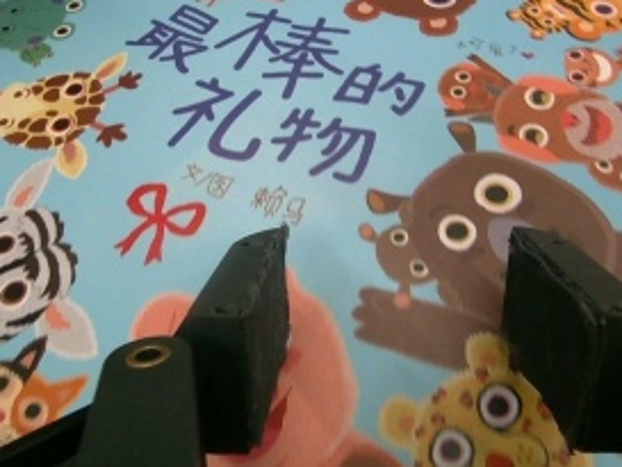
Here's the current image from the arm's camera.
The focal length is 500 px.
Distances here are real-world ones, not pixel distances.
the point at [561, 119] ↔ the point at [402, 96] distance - 5 centimetres
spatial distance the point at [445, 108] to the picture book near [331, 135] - 3 centimetres
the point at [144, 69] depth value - 16 centimetres
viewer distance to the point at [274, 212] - 13 centimetres
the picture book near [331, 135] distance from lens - 14 centimetres
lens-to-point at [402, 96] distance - 14 centimetres
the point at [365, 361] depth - 11 centimetres
